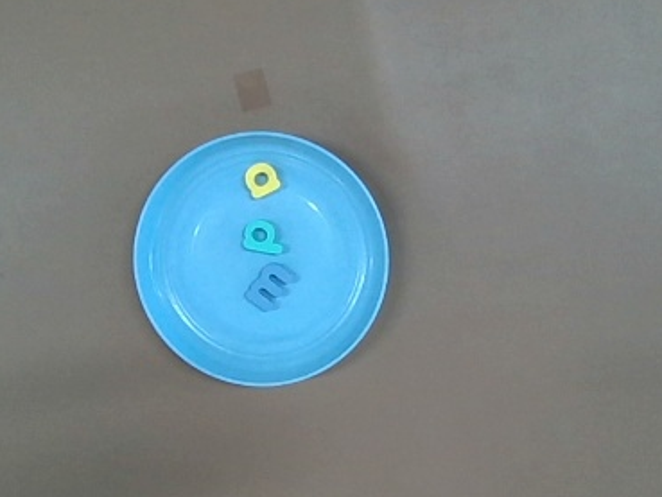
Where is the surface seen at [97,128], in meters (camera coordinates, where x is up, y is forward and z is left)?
(0.094, 0.551, 0.184)

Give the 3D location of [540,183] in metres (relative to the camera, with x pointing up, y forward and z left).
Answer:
(0.051, 0.560, -0.167)

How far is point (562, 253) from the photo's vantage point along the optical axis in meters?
0.56

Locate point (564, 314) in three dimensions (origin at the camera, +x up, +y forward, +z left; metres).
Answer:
(-0.055, 0.567, -0.190)

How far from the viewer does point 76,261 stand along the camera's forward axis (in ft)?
1.83

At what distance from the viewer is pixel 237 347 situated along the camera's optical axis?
55.5cm

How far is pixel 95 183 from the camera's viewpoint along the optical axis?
21.78 inches

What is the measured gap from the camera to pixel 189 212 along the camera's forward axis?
1.788ft

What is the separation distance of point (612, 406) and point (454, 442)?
5.28 inches

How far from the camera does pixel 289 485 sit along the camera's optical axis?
1.872 ft

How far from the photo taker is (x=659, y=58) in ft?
1.82

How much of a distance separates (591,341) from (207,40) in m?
0.39

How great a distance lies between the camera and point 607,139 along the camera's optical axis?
0.56 metres

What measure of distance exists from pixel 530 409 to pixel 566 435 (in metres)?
0.04

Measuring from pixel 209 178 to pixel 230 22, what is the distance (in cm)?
12.2

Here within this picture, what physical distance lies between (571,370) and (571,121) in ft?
0.66

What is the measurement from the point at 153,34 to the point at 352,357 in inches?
11.80

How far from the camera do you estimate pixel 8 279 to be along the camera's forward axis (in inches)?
21.90
